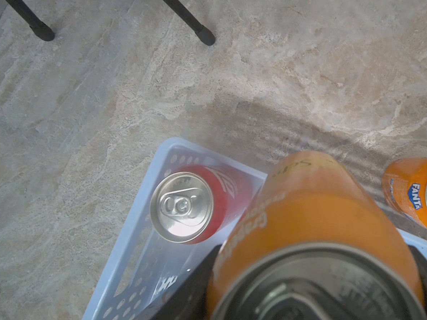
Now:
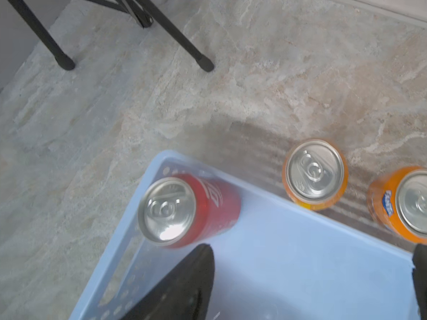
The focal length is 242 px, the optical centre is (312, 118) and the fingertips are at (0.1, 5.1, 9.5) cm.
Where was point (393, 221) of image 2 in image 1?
[420, 214]
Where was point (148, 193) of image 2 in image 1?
[159, 187]
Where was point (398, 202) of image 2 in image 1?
out of view
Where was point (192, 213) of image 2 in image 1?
[210, 208]
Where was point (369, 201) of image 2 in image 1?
[385, 185]
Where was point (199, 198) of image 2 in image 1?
[215, 193]
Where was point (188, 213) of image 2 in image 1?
[205, 208]
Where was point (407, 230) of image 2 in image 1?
out of view
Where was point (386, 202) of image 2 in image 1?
[413, 195]
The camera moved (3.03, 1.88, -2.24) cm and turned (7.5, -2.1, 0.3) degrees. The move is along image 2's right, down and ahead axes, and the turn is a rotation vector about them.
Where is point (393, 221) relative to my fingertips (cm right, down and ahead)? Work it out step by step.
Same point in image 1: (420, 214)
Lens distortion: small
With the camera's turn undone = (420, 214) rotated by (-7.5, 2.1, -0.3) degrees = (439, 254)
Parallax in x = 439 - 393 = 46 px
Pixels from centre = 439 - 312 = 127 px
Depth = (focal length * move right - pixels from centre * move ahead) / parallax = (242 * 3.03 - 127 * (-2.24)) / 46 = (733.26 - (-284.48)) / 46 = 1017.74 / 46 = 22.1 cm
Right of the camera: about 7.5 cm
Down from the camera: about 8.8 cm
From the fingertips = (right, down, depth) - fingertips = (7.5, 8.8, 22.1) - (0.1, 5.1, 9.5) = (7.4, 3.7, 12.6) cm
Between the fingers? no
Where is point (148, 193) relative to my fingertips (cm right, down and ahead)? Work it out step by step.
Same point in image 1: (159, 187)
Lens distortion: small
With the camera's turn undone = (159, 187) rotated by (-7.5, 2.1, -0.3) degrees = (165, 222)
Parallax in y = 222 - 193 = 29 px
Pixels from centre = 222 - 118 = 104 px
Depth = (focal length * move down - pixels from centre * move ahead) / parallax = (242 * 1.88 - 104 * (-2.24)) / 29 = (454.96 - (-232.96)) / 29 = 687.92 / 29 = 23.7 cm
Right of the camera: about -16.0 cm
Down from the camera: about 6.8 cm
From the fingertips = (right, down, depth) - fingertips = (-16.0, 6.8, 23.7) - (0.1, 5.1, 9.5) = (-16.1, 1.7, 14.2) cm
Between the fingers? no
